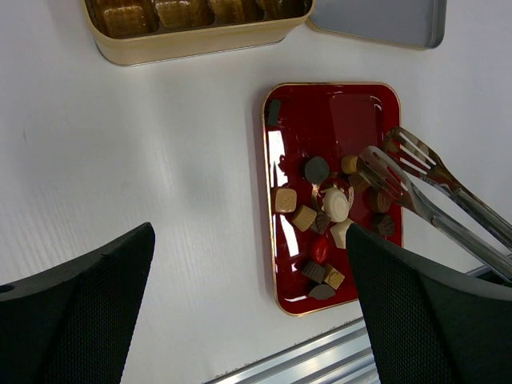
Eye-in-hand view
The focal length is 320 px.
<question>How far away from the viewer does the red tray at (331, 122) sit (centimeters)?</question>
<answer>About 34.1 cm from the camera.</answer>
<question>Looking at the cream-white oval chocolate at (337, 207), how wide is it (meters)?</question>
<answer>Somewhere near 0.027 m.</answer>
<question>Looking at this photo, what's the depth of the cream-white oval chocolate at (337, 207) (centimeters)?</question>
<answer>Looks like 33.9 cm.</answer>
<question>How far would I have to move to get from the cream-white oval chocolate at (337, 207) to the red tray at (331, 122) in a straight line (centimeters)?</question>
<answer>Roughly 9.3 cm.</answer>
